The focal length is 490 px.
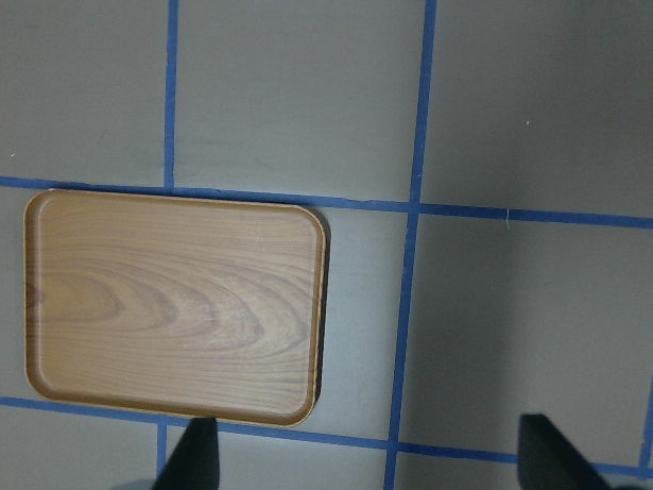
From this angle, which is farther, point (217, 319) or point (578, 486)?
point (217, 319)

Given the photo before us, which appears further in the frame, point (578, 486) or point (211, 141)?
point (211, 141)

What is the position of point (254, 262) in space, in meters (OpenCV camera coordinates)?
(-0.072, 0.017, 0.490)

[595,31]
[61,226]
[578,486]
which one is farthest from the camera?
[61,226]

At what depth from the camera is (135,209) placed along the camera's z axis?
1.632 ft

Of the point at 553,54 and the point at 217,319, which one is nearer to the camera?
the point at 553,54

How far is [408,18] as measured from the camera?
0.453 meters

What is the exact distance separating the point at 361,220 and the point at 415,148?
0.085 metres

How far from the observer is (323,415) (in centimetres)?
50.1

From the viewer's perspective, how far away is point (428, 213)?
1.539 feet

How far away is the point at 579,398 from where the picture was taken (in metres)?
0.472

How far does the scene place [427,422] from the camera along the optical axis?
1.608 ft

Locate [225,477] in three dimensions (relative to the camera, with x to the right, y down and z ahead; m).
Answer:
(-0.107, 0.247, 0.519)

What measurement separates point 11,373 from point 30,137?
0.835 feet

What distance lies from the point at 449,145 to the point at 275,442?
13.63 inches

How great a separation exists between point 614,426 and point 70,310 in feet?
1.834

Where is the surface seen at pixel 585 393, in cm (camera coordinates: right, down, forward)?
(25.0, 14.3, 47.1)

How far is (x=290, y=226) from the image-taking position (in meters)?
0.482

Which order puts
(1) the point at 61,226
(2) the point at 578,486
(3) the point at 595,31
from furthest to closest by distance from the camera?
(1) the point at 61,226
(3) the point at 595,31
(2) the point at 578,486

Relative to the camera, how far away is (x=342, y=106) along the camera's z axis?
0.467 metres

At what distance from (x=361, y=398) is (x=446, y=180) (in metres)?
0.231

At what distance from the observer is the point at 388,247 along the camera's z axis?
47.6 centimetres

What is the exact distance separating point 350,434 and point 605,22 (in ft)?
1.492
